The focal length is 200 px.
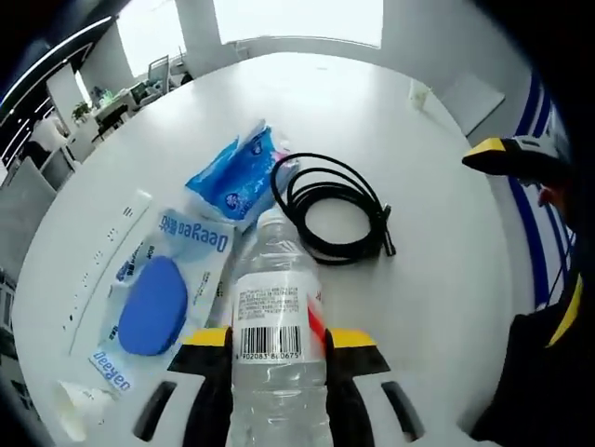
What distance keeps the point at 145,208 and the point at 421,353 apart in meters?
0.406

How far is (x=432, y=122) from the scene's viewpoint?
1.149 ft

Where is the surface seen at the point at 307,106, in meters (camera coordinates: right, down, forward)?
(0.041, -0.279, 0.359)

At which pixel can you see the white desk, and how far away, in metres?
[447, 241], 0.187 metres

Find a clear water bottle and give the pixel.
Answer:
(276, 317)

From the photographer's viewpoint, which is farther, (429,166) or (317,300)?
(429,166)

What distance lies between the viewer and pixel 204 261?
18.9cm

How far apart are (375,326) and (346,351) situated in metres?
0.100

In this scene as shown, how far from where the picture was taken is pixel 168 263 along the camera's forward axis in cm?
18.4

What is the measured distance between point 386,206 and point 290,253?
0.494ft

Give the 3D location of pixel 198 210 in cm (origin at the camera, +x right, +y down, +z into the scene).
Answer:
(-10.0, -2.8, 20.3)

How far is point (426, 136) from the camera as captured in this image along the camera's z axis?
11.96 inches

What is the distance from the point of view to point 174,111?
1.517ft

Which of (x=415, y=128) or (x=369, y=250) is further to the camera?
(x=415, y=128)

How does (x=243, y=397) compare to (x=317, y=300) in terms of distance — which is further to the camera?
(x=317, y=300)

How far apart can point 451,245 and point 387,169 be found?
13.9 centimetres

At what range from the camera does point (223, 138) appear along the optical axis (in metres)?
0.316

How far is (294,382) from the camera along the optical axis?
0.220ft

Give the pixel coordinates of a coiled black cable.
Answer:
(331, 209)

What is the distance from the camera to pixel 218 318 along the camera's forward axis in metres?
0.170
